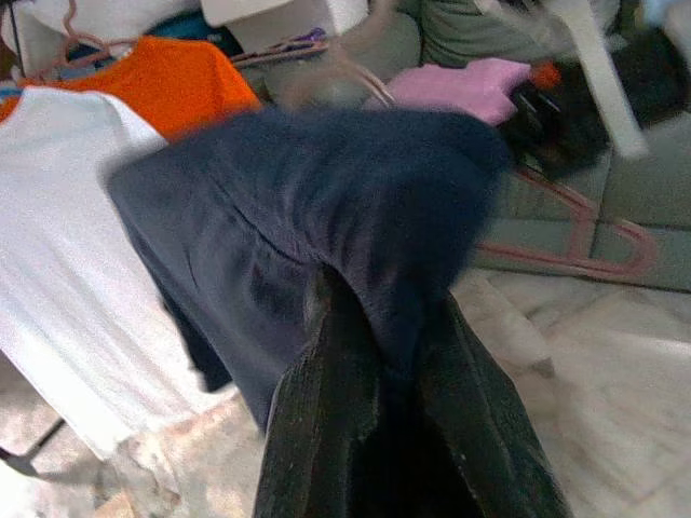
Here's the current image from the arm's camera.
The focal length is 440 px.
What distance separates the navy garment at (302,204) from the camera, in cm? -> 8.4 cm.
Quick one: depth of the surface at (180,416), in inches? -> 33.8 in.
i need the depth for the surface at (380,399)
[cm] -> 6.0 cm.
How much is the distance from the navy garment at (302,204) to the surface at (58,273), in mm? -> 747 mm.
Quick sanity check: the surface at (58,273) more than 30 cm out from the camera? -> Yes.
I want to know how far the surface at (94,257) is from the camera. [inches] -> 27.3 in.
